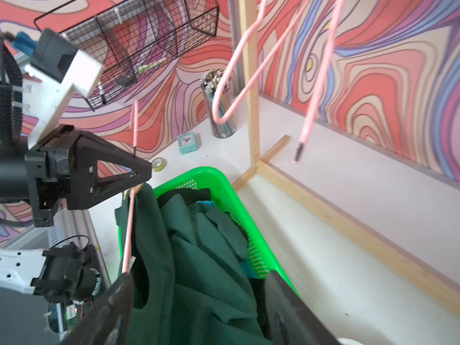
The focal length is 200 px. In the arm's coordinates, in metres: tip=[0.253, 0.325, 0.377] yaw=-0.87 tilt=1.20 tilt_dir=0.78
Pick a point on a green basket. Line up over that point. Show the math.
Green basket: at (203, 177)
Where the gripper would land: (239, 331)
Gap right in the picture ≈ -0.060 m
Gap up in the picture ≈ 0.293 m
Picture right, in the arm's axes = (cos(yaw), sin(yaw)) = (cos(-0.87), sin(-0.87)) = (0.645, -0.764)
Picture up, in the arm's axes = (-sin(yaw), cos(yaw)) = (0.764, 0.645)
Move = gap right × picture right + gap up × picture up = -0.060 × (0.645, -0.764) + 0.293 × (0.764, 0.645) = (0.185, 0.235) m
Target = tip + move = (0.253, 0.325) + (0.185, 0.235) = (0.438, 0.560) m
Length of the move = √(0.185² + 0.235²) = 0.299 m
Lined up before moving (within 0.02 m)? 0.299 ≥ 0.02, so no
